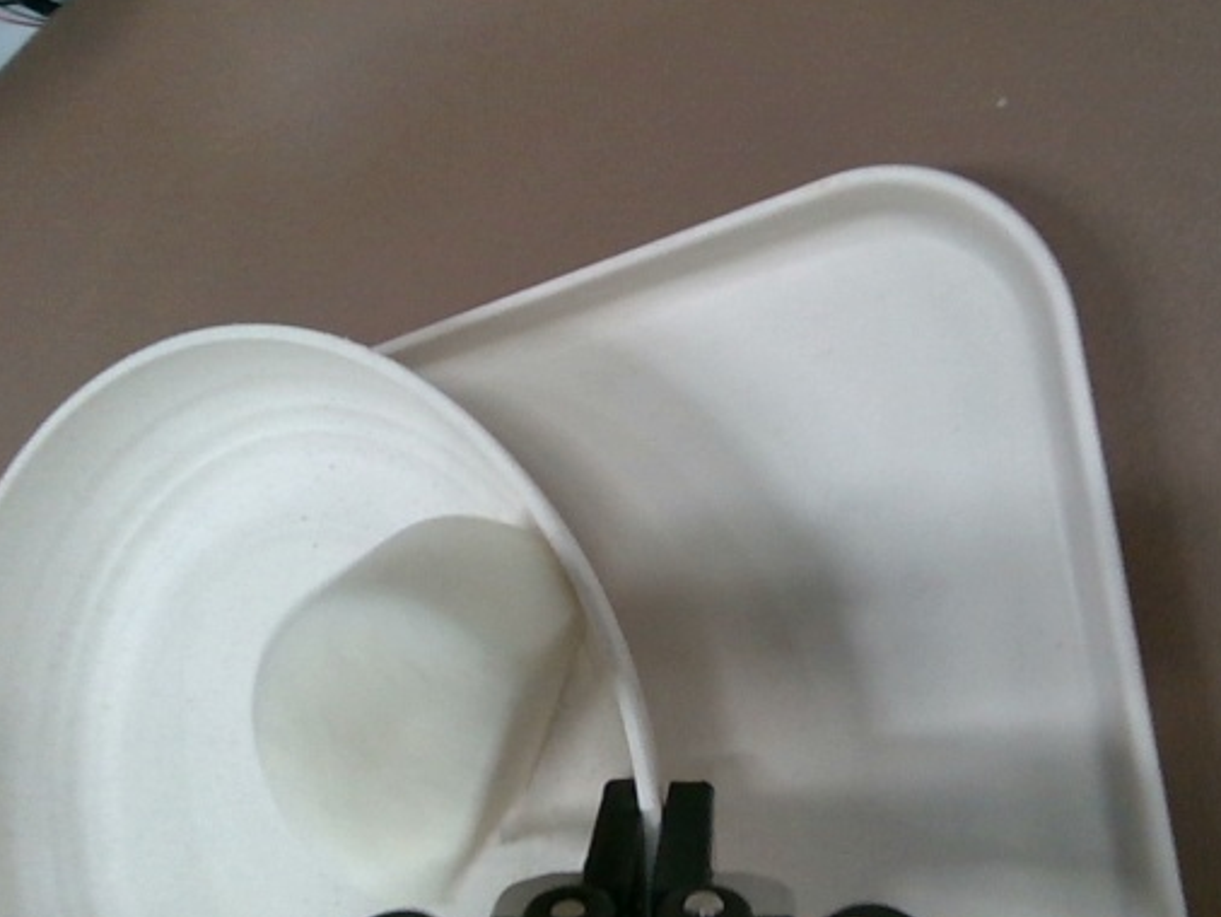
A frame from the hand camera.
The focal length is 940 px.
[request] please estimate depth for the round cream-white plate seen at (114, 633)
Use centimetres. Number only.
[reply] 22.7
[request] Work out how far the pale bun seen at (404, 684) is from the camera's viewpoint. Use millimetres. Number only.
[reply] 166
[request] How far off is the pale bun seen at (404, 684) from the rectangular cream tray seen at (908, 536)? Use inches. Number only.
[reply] 3.7
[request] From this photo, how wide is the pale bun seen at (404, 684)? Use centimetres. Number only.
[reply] 5.6
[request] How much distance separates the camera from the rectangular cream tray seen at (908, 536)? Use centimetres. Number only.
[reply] 16.5
